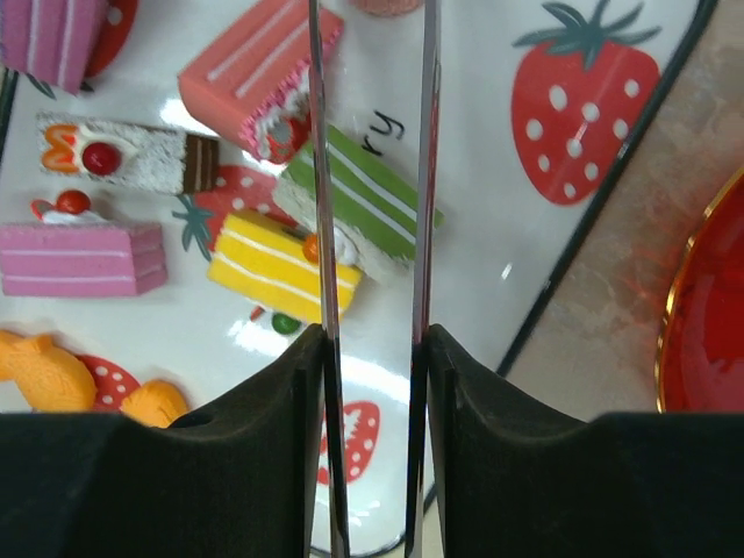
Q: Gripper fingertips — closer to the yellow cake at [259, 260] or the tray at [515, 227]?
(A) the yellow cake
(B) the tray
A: A
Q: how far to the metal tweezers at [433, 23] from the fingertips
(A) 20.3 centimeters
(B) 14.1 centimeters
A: B
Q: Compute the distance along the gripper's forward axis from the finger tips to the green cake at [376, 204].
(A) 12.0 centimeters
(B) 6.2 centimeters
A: B
